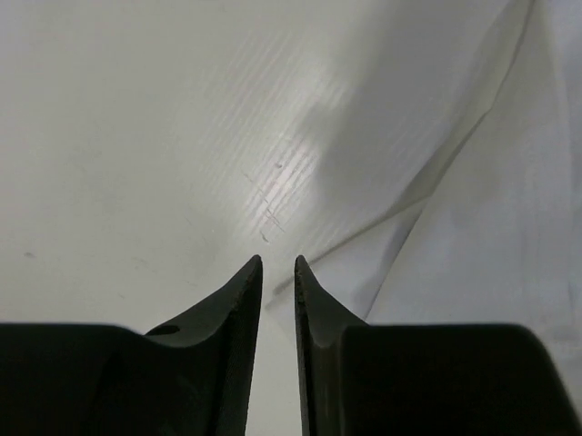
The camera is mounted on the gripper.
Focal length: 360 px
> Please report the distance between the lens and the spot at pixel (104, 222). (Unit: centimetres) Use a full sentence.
The camera sees the spot at pixel (104, 222) at a depth of 25.3 cm.
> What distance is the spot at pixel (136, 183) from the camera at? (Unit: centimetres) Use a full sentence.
The camera is separated from the spot at pixel (136, 183) by 23.6 cm.
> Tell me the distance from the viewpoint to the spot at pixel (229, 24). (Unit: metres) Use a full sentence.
The spot at pixel (229, 24) appears at a camera distance of 0.192 m.
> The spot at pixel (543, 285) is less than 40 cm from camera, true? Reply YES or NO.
YES
